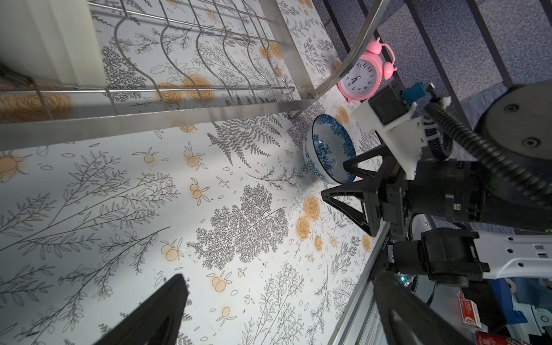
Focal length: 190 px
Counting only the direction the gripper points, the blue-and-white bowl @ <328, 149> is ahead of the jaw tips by 286 mm.
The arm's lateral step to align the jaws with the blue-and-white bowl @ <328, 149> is 96 mm right.
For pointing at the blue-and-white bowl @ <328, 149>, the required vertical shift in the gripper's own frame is down.
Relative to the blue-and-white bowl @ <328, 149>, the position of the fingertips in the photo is lower.
